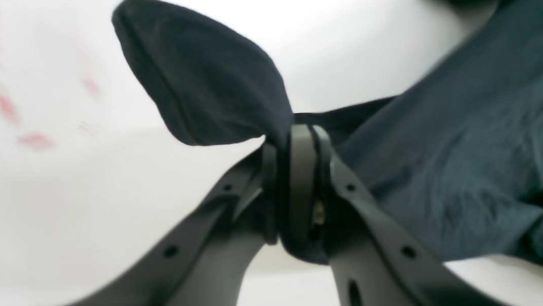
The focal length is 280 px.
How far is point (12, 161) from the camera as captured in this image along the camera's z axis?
0.993 feet

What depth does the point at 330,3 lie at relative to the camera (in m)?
0.311

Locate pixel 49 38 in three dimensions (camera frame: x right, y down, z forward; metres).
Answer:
(-0.236, -0.122, 0.315)

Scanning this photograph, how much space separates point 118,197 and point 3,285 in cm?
14.2

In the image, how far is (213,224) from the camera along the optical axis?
7.3 cm

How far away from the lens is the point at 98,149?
0.988 feet

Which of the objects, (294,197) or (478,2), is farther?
(478,2)

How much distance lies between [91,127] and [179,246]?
294 millimetres

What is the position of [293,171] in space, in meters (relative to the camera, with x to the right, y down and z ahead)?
(0.008, 0.007, 0.098)

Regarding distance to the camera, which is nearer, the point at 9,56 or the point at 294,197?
the point at 294,197

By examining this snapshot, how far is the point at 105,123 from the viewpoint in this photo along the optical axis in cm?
30.4

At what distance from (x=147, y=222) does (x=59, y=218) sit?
0.296 ft

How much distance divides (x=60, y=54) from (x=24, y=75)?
0.139ft

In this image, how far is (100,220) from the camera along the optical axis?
292mm

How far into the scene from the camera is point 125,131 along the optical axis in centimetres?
30.2

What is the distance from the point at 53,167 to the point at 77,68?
0.106 metres

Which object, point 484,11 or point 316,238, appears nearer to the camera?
point 316,238

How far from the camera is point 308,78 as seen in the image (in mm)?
300

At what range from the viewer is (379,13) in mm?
307

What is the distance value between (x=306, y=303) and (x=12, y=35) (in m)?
0.417

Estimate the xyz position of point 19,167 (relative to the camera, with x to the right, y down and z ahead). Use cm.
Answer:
(-25.8, 1.5, 30.2)
